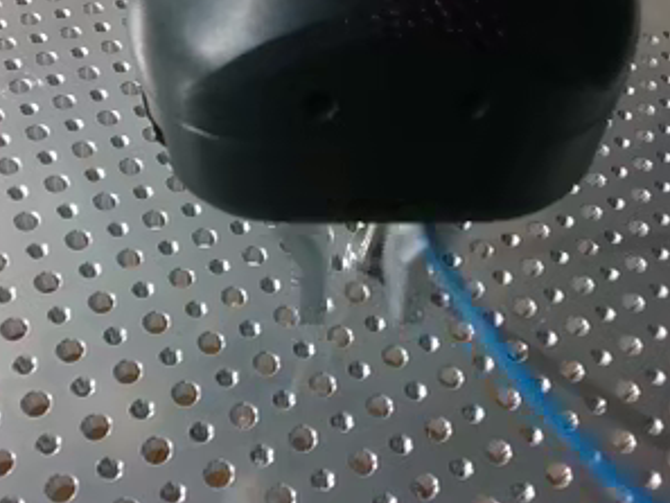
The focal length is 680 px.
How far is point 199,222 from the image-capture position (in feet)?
0.84

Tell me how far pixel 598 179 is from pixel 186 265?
185 mm

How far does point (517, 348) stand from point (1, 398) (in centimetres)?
17.3

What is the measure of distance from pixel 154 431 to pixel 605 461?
146 mm

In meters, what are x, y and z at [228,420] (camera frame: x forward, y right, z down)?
(0.214, -0.034, 0.054)

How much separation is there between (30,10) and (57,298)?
157 mm

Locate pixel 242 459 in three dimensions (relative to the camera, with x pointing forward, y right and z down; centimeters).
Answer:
(20.8, -2.8, 6.4)

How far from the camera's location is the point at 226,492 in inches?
7.90

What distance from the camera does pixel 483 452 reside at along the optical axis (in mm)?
222

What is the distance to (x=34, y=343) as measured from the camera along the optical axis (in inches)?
8.60

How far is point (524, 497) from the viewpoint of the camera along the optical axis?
0.707 ft

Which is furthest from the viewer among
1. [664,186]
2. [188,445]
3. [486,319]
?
[664,186]

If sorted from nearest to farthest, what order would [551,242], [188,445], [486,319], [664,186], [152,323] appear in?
[188,445] → [152,323] → [486,319] → [551,242] → [664,186]

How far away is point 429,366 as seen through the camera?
0.780 feet

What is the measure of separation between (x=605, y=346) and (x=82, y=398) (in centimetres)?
18.4

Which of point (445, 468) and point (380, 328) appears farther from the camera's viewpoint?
point (380, 328)

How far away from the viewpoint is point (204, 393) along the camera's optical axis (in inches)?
8.57

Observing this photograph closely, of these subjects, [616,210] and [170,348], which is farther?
[616,210]

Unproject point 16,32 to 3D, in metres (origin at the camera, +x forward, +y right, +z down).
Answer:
(0.302, -0.140, -0.097)

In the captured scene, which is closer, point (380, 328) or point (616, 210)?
point (380, 328)

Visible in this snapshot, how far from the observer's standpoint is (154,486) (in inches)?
7.82

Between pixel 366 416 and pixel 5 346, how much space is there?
119 millimetres

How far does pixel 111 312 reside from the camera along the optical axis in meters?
0.23
